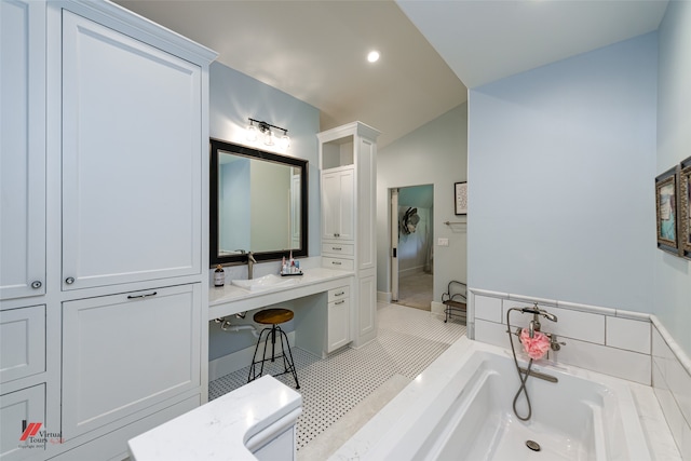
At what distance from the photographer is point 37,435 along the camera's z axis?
1.21 metres

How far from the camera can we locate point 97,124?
4.38 feet

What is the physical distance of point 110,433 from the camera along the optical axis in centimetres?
139

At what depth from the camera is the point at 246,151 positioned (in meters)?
2.56

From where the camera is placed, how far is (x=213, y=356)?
7.82 ft

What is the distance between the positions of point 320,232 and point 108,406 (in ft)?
7.32

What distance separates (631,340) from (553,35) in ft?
5.48

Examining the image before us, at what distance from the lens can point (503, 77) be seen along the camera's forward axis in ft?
6.01

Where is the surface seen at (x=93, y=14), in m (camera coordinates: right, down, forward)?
(-1.19, -1.02, 1.31)

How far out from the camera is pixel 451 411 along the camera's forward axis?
1354mm

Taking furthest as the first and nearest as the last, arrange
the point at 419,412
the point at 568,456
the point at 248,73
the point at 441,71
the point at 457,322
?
the point at 457,322, the point at 441,71, the point at 248,73, the point at 568,456, the point at 419,412

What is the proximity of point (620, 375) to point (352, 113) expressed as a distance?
3322 mm

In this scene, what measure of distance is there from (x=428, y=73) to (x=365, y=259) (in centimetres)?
221

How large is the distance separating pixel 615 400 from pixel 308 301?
2325mm

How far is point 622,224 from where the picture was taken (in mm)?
1494

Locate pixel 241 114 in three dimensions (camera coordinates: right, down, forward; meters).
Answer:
(-0.95, -1.05, 2.53)

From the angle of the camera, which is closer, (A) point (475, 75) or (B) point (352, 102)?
(A) point (475, 75)

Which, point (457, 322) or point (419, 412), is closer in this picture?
point (419, 412)

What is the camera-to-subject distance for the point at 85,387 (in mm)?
1313

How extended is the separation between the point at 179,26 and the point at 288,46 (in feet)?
2.64

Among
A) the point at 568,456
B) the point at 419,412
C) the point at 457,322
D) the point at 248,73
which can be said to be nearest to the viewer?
the point at 419,412

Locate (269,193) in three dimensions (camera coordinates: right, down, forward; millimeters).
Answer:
(-764, -369, 2781)

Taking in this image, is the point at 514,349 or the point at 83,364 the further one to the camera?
the point at 514,349
